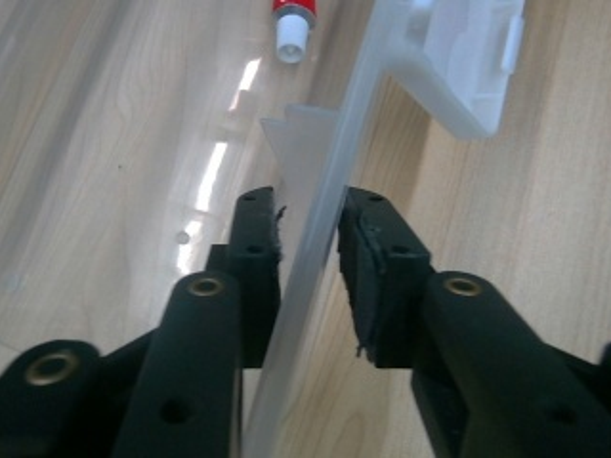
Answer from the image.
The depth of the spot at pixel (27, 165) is 8.1in.
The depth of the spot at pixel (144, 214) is 7.6in.
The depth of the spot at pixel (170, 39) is 8.5in.
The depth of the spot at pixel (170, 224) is 7.5in.
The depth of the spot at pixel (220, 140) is 7.8in.
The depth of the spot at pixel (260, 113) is 7.9in.
